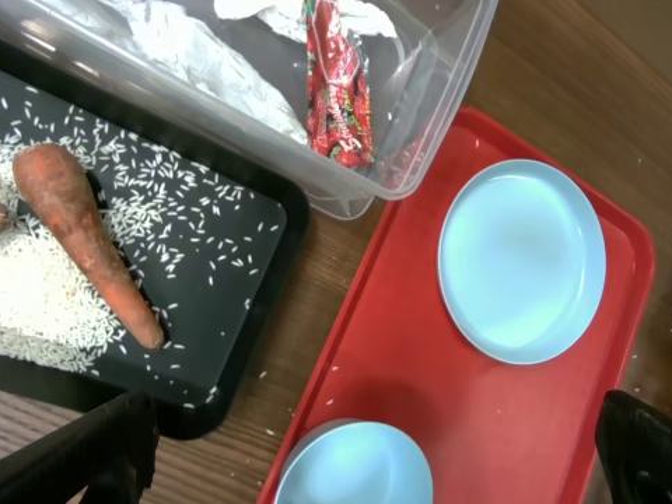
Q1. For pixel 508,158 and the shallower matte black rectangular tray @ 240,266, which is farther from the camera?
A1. Pixel 508,158.

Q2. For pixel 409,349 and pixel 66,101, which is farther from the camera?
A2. Pixel 409,349.

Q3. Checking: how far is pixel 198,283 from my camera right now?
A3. 13.4 inches.

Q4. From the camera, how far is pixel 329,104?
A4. 14.0 inches.

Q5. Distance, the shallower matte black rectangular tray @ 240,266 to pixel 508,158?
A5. 10.4 inches.

